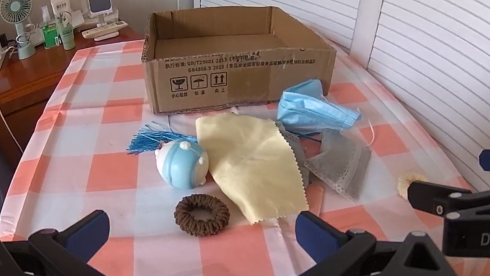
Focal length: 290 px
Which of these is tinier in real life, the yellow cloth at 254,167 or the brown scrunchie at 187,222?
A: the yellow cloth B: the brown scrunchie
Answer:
B
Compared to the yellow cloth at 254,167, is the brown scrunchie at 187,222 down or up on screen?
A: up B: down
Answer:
B
